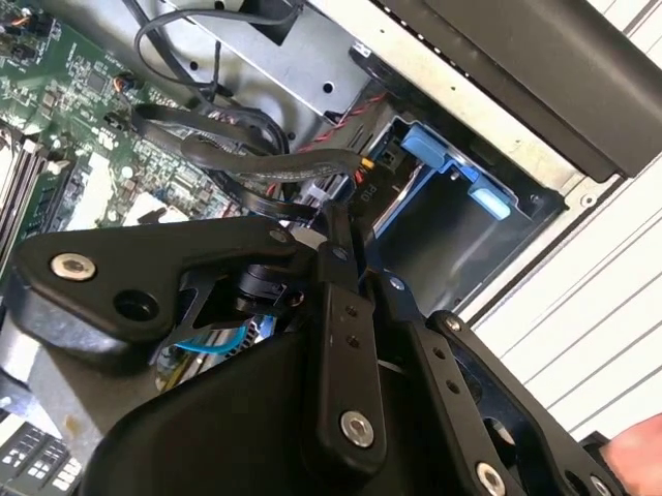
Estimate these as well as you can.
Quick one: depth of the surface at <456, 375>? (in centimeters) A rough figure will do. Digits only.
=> 9
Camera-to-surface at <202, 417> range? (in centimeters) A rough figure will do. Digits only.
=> 6
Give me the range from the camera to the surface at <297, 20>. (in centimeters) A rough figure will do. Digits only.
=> 19
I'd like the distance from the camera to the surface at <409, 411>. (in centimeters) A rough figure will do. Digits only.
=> 8
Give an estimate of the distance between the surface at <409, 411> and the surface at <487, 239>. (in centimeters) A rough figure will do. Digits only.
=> 12
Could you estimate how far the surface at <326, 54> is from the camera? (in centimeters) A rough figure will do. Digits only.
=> 19
